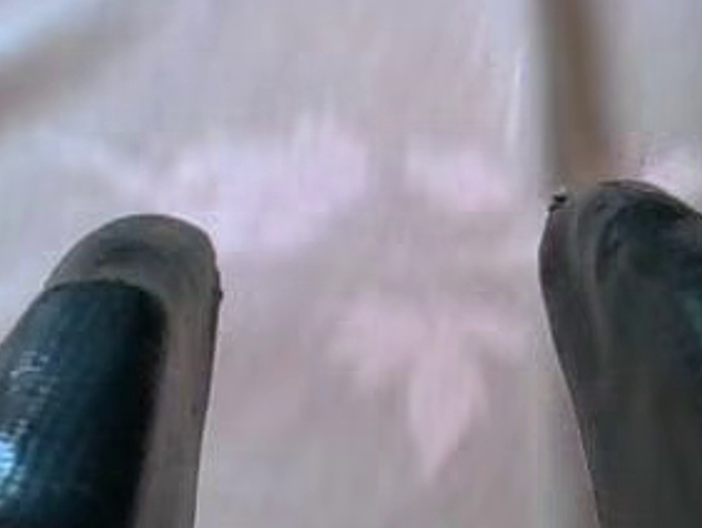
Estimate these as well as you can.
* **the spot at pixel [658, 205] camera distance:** 8.9 centimetres
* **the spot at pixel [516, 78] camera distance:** 23.8 centimetres
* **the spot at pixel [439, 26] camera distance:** 25.3 centimetres
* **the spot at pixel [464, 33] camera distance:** 24.9 centimetres
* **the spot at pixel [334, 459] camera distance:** 20.2 centimetres
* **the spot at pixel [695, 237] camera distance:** 8.0 centimetres
